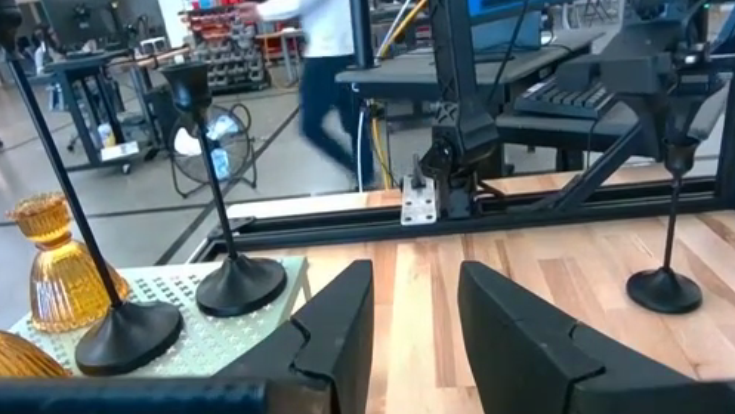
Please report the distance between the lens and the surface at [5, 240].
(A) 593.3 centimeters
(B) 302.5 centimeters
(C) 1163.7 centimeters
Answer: B
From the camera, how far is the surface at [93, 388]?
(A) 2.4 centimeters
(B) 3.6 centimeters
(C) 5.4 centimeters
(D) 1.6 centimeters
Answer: B
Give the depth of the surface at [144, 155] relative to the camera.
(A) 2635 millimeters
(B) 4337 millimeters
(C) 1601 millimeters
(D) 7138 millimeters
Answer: B
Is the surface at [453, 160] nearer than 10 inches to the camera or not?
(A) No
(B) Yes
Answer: A
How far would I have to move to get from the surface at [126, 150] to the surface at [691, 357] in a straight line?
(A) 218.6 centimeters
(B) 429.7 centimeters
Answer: B
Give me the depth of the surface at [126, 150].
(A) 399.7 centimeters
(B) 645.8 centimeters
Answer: A
